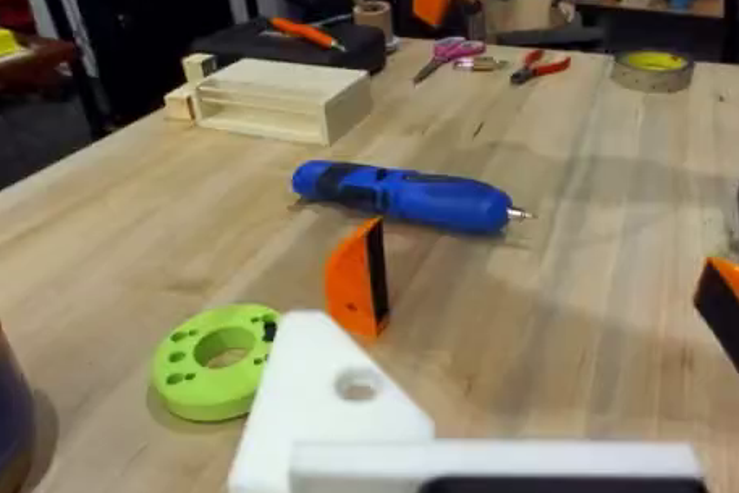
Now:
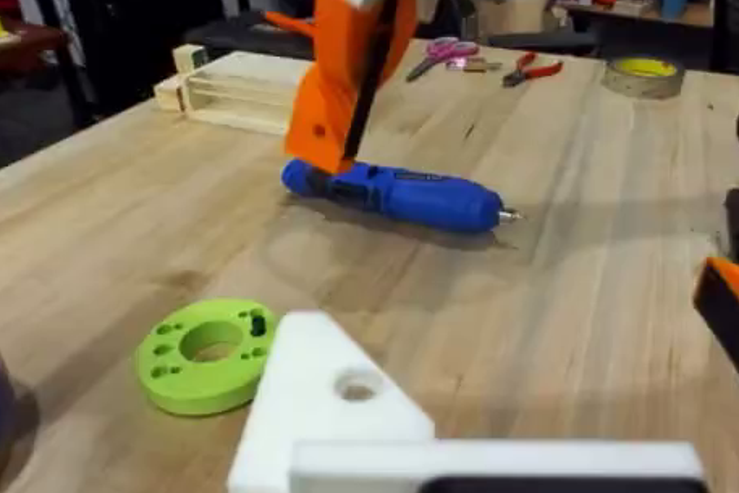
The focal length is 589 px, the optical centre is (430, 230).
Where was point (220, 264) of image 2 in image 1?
[233, 270]
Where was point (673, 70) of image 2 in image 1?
[682, 62]
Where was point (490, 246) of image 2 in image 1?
[500, 246]
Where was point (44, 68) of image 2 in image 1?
[59, 81]
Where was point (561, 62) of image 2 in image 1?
[569, 58]
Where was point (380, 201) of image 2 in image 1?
[389, 203]
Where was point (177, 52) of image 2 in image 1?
[186, 61]
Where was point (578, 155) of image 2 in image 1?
[587, 152]
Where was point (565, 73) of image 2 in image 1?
[573, 69]
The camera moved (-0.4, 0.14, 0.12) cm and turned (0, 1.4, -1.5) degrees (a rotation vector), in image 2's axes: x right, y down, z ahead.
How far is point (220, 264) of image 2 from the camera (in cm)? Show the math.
Same point in image 1: (233, 270)
Lens distortion: small
With the camera's turn undone = (233, 270) rotated by (0, -1.4, 1.5) degrees = (216, 265)
Disparity in x = 216 - 220 = -4 px, too small to triangulate
Estimated depth: about 47.2 cm
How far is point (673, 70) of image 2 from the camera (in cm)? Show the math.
Same point in image 1: (682, 62)
Lens distortion: small
With the camera's turn undone = (682, 62) rotated by (0, -1.4, 1.5) degrees = (669, 70)
Disparity in x = 669 - 673 = -4 px, too small to triangulate
Estimated depth: about 81.2 cm
